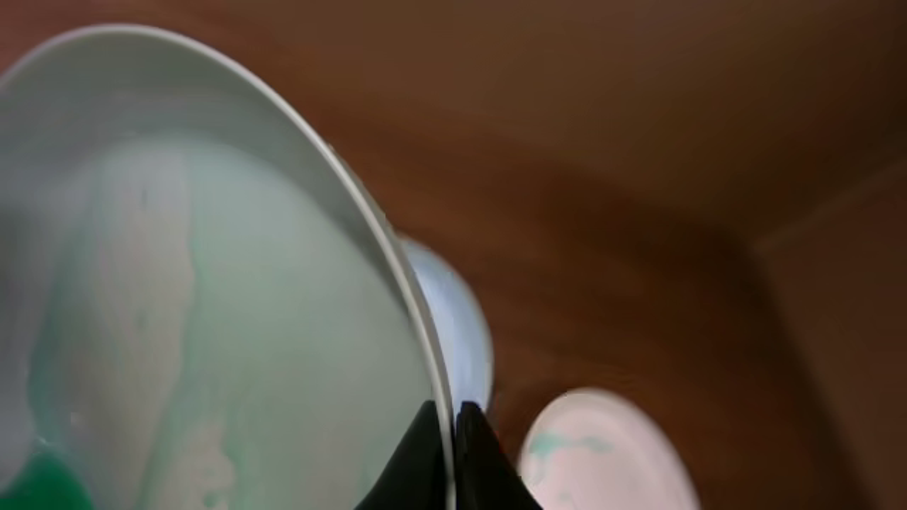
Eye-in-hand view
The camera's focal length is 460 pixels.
If the camera had to face the pale light-blue plate near (211, 284) squarely, which way would it rotate, left or right?
Left.
Is the part of the pale light-blue plate near (211, 284) lost if only the right half of the frame is kept?
Yes.
